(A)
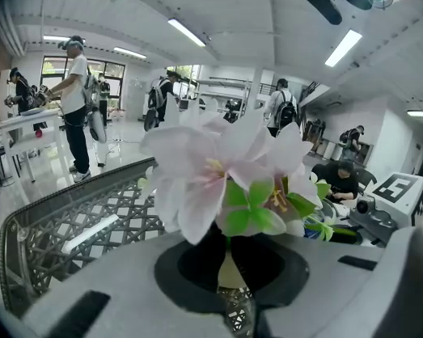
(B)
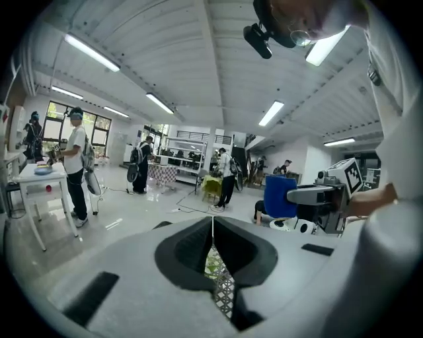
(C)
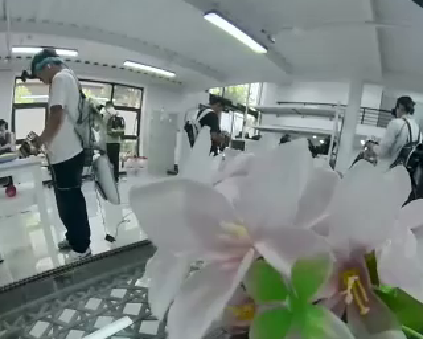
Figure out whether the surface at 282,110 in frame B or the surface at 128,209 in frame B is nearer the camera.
The surface at 128,209 in frame B.
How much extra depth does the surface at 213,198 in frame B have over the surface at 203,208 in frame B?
2.6 feet.
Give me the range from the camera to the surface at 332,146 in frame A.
10.8 feet.
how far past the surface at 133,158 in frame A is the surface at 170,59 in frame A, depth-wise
6.0 feet.
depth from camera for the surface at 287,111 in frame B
7.1 feet.
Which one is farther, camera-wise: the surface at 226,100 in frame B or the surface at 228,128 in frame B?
The surface at 228,128 in frame B.
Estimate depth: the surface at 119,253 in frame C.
1.1 feet.
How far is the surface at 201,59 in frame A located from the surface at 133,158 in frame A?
13.8 feet.
